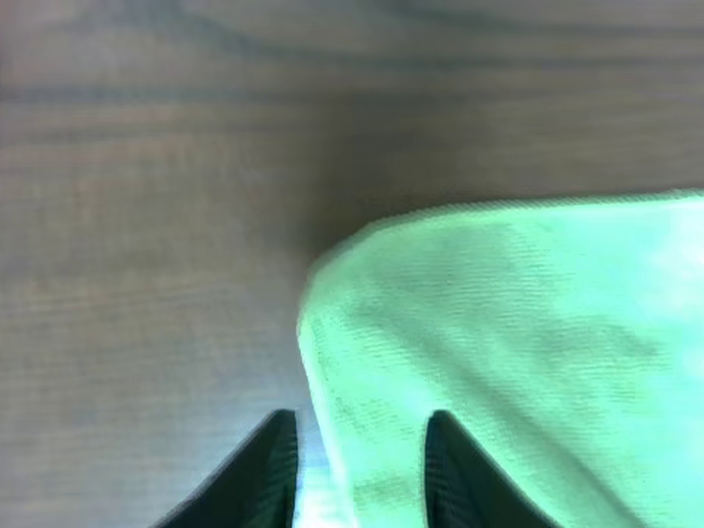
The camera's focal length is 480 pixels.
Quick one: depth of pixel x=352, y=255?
19.1 centimetres
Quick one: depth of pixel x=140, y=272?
19.2 centimetres
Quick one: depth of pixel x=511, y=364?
18.8 centimetres
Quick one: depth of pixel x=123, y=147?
19.5 centimetres
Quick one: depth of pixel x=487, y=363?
18.8 centimetres
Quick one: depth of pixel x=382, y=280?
19.0 centimetres
